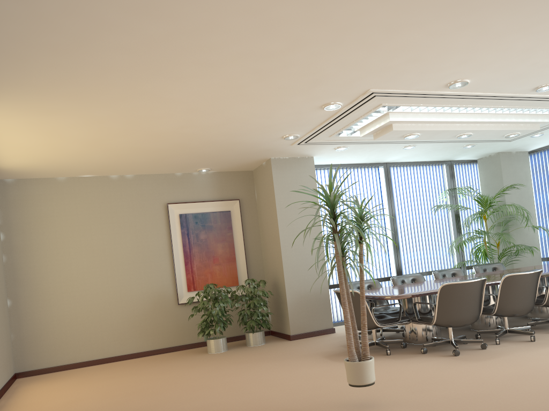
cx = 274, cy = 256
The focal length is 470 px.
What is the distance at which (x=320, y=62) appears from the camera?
4.25m

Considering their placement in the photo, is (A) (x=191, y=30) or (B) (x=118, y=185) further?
(B) (x=118, y=185)

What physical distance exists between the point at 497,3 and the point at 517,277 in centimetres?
320

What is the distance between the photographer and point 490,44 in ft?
14.1

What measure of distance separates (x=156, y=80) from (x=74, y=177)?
399cm

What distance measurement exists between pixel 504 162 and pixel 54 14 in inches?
355

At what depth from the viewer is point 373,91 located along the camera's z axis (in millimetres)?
5130

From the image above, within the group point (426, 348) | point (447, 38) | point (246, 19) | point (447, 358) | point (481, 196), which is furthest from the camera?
point (481, 196)

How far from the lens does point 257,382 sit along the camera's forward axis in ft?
17.1

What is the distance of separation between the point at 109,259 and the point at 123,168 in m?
1.49

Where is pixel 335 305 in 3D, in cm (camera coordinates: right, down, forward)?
(115, 94, 896)

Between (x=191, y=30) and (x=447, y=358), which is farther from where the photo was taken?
(x=447, y=358)

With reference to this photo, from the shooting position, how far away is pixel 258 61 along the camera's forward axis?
13.4ft

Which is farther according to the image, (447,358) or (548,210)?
(548,210)

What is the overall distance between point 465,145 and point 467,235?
2.37 m

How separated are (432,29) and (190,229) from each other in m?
5.31

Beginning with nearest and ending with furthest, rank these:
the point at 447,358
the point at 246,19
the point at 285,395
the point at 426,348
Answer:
the point at 246,19 < the point at 285,395 < the point at 447,358 < the point at 426,348

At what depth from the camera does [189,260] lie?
26.7 feet

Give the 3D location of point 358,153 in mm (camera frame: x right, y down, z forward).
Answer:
(1463, -1789, 8244)

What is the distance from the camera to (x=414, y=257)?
9.71 m

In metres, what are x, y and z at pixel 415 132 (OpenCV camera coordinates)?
(1.93, -1.69, 6.49)

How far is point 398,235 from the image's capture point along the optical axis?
9.60 m

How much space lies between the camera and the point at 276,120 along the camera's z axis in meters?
5.84
